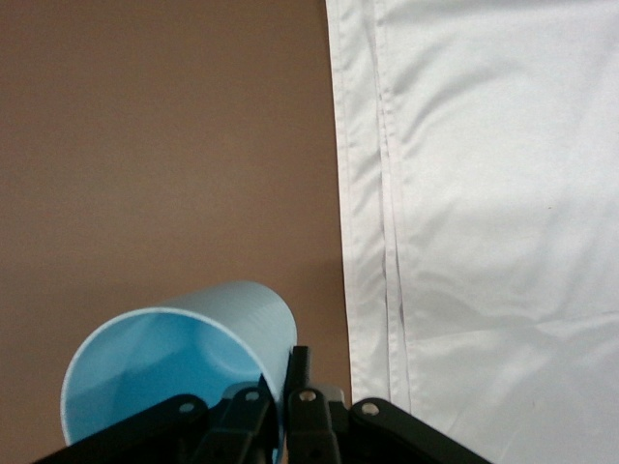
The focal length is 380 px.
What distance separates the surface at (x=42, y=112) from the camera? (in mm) 380 mm
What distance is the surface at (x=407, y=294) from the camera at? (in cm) 39.3 cm
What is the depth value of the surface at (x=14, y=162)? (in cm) 38.4 cm
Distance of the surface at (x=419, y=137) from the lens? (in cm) 38.1 cm
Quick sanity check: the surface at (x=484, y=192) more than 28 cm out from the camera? yes
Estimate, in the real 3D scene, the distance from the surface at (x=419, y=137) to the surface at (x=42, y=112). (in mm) 386 mm
